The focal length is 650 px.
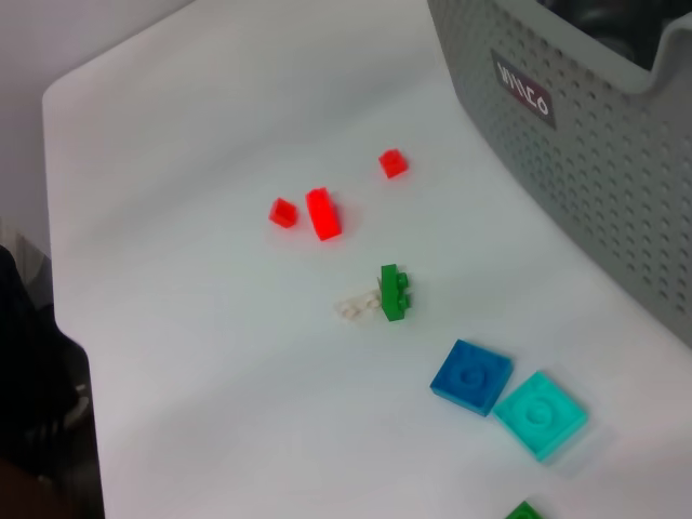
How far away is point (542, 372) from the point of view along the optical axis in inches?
13.18

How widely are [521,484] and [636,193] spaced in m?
0.141

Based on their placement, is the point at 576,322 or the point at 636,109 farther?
the point at 576,322

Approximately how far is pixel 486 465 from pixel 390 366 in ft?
0.257

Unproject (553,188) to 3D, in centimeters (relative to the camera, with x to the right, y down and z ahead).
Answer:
(10.7, -4.0, 35.3)

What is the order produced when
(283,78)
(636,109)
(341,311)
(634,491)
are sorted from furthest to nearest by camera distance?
(283,78), (341,311), (634,491), (636,109)

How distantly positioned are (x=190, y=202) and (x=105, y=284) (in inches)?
3.61

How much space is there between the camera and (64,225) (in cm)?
58.0

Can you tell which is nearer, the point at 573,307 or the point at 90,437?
the point at 573,307

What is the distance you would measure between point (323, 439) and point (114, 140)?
0.412 metres

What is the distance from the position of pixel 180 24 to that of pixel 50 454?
1073 millimetres

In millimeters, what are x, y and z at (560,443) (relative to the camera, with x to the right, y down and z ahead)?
(97, 84, 307)

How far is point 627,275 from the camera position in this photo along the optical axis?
0.322 meters

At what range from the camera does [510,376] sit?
339mm

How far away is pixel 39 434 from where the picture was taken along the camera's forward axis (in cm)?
140.5

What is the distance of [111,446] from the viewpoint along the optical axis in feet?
1.346

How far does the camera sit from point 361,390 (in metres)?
0.367

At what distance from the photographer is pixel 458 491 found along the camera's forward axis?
1.031 feet

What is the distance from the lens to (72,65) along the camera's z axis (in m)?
0.761

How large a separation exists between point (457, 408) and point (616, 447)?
77 millimetres

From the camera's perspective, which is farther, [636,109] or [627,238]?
[627,238]

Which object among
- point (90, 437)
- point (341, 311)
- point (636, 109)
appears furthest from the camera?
point (90, 437)

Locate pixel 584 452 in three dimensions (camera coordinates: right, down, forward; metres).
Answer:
(0.107, 0.087, 0.304)
